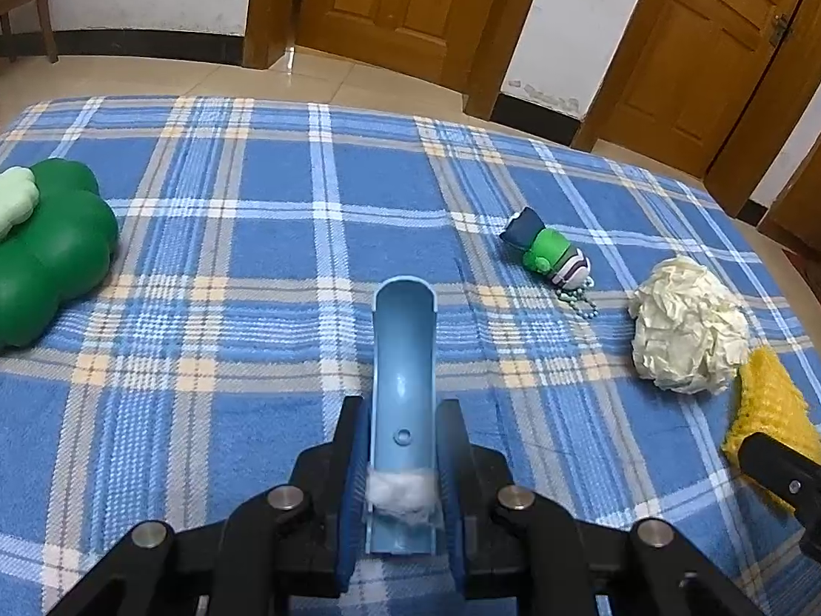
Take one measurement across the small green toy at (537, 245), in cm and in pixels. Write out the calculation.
Physical size ~ 4.8 cm
Edges: (510, 220), (587, 290)
Size in the image = sqrt((587 - 510)**2 + (290 - 220)**2) = 104 px
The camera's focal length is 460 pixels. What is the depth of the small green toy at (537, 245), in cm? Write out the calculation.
Depth = focal length * physical size / size in the image = 460 * 4.8 / 104 = 21.2 cm
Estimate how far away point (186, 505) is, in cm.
10.7
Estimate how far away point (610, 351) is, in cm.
18.4
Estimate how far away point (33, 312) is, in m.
0.116
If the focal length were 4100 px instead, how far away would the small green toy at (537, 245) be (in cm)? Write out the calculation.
Depth = focal length * physical size / size in the image = 4100 * 4.8 / 104 = 189.2 cm
